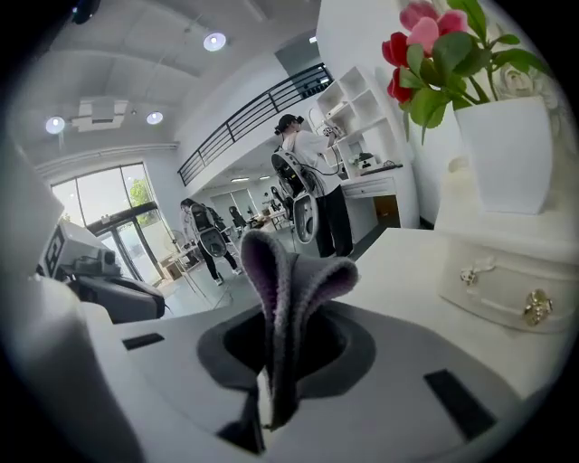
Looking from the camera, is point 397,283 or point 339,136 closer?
point 397,283

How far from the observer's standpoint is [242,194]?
202.44 inches

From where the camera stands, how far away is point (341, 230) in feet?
4.368

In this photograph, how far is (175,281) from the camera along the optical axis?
3.191 m

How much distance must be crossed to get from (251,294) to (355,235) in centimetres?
147.7

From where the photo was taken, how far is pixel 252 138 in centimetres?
323.1

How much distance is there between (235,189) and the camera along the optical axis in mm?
5047

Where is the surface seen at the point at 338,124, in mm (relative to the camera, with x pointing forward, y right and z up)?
(1490, 667, 1377)

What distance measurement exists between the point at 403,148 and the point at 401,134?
150mm

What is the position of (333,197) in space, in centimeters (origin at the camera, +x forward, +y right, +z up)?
(126.6, 43.5, 29.6)

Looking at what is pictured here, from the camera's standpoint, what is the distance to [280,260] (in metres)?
0.074

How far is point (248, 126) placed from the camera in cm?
318.1

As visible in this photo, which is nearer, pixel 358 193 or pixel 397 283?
pixel 397 283

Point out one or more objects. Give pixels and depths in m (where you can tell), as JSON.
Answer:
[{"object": "cloth", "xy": [282, 298]}, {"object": "small drawer box", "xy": [507, 262]}, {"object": "tabletop", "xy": [407, 271], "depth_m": 0.140}]

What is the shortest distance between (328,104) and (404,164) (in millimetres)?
1200

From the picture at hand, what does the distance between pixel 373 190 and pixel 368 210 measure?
2.097 ft

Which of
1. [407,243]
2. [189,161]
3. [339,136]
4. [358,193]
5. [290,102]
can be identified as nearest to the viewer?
[407,243]

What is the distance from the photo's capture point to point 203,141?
3595mm
